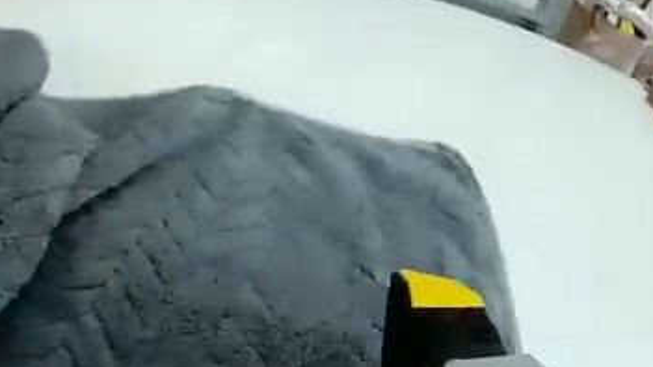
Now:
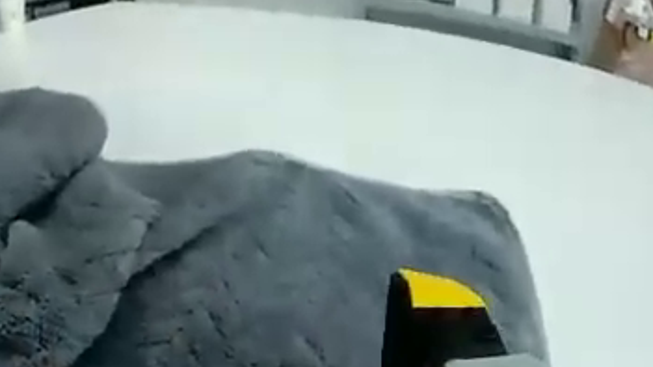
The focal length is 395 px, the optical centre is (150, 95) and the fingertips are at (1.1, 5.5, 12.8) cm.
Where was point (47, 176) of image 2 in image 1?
out of view
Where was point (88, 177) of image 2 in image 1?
[25, 112]
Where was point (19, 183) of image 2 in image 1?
out of view
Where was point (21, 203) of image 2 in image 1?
out of view
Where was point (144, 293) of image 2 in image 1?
[76, 231]
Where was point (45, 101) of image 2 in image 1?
out of view
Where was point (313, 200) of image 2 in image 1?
[262, 139]
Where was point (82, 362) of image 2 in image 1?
[8, 311]
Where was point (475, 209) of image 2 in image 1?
[438, 161]
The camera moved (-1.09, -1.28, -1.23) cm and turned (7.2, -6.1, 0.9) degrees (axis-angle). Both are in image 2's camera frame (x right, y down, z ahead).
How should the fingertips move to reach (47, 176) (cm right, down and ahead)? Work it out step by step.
Match in image 1: out of view, so can't triangulate
Depth ≈ 25.9 cm
Right of the camera ≈ -7.0 cm
Down from the camera ≈ 5.5 cm
From the fingertips = (right, down, depth) - fingertips = (-7.0, 5.5, 25.9) - (1.1, 5.5, 12.8) = (-8.1, 0.0, 13.1) cm
Between the fingers? no
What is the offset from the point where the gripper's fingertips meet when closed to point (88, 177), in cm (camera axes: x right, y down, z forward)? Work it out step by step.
Match in image 1: (25, 112)
Lens distortion: too large to triangulate
Depth ≈ 27.0 cm
Right of the camera ≈ -4.3 cm
Down from the camera ≈ 5.8 cm
From the fingertips = (right, down, depth) - fingertips = (-4.3, 5.8, 27.0) - (1.1, 5.5, 12.8) = (-5.4, 0.3, 14.2) cm
Between the fingers? no
